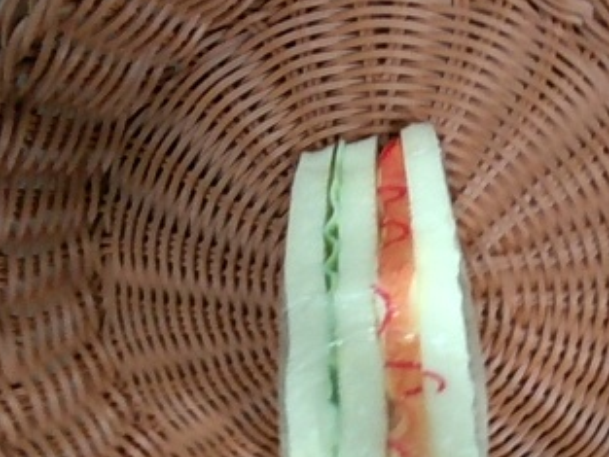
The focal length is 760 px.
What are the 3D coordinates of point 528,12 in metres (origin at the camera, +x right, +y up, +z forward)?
(0.075, 0.072, 0.249)

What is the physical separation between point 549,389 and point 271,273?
0.109 meters

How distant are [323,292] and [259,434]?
0.312ft

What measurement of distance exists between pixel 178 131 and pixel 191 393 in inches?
3.84

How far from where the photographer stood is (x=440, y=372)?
0.194m

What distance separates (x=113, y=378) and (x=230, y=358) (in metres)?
0.047

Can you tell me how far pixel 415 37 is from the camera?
0.829 ft

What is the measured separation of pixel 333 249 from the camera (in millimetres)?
222

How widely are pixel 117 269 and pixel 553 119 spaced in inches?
6.46

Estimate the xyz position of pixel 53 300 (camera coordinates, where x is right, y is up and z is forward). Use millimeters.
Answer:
(-88, -26, 279)

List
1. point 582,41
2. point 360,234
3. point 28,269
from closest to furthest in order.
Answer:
1. point 360,234
2. point 582,41
3. point 28,269

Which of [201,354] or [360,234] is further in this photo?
[201,354]

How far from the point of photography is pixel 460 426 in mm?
187

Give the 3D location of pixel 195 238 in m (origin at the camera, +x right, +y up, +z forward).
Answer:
(-0.038, -0.004, 0.276)

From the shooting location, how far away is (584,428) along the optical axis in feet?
0.868

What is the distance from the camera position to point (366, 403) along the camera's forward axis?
193 millimetres

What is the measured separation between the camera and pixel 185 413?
0.951 ft

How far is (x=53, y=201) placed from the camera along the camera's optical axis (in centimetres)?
26.9

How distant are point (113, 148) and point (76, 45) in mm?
42

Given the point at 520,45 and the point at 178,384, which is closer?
the point at 520,45

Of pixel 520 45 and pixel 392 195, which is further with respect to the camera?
pixel 520 45

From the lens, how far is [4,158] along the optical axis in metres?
0.250

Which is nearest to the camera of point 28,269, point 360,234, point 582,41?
point 360,234
